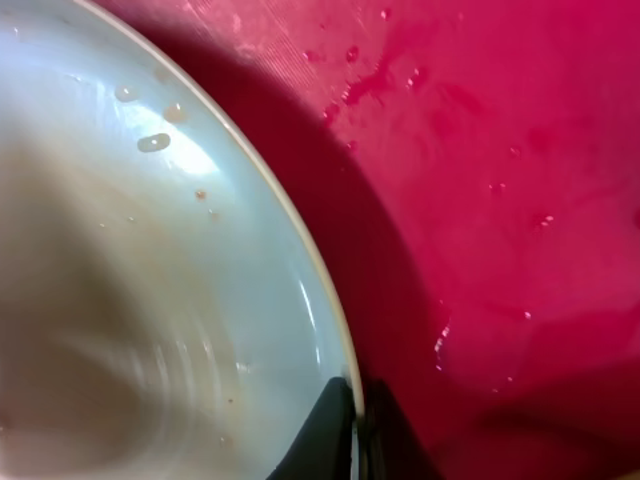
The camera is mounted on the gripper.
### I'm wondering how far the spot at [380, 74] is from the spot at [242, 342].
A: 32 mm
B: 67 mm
B

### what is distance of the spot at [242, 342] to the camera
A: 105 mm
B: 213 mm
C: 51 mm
A

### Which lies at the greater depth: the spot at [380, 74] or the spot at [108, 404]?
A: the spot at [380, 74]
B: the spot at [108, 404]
B

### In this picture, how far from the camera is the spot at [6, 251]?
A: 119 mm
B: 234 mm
A

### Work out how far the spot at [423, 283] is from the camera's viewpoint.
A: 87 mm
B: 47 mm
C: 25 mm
A

